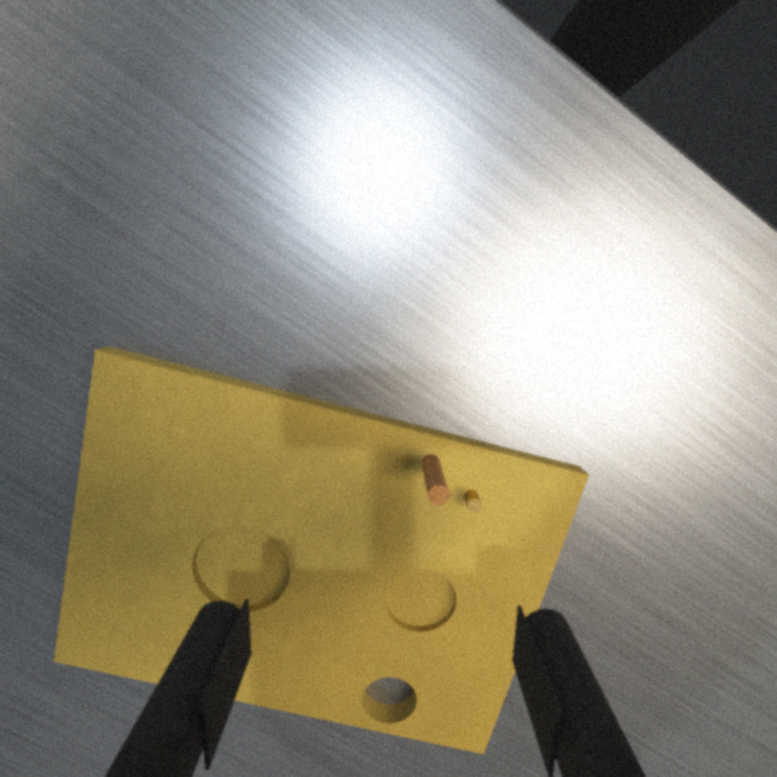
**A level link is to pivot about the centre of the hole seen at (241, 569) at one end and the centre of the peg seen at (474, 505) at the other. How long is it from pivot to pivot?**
about 89 millimetres

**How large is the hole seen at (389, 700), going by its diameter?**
about 22 millimetres

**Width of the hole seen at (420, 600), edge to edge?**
about 27 millimetres

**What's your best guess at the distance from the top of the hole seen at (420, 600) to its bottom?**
about 3 millimetres

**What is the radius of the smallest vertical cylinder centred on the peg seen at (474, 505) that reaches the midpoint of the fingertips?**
about 32 millimetres

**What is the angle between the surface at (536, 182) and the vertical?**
about 90°

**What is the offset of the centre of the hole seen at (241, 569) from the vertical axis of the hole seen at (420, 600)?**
about 68 millimetres

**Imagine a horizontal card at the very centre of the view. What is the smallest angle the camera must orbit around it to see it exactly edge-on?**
about 77°

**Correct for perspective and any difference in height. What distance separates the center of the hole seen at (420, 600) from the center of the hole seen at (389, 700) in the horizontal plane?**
about 46 millimetres

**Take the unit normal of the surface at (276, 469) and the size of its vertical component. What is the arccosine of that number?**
about 0°

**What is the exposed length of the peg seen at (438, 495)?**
about 26 millimetres

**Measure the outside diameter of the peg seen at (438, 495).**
about 6 millimetres

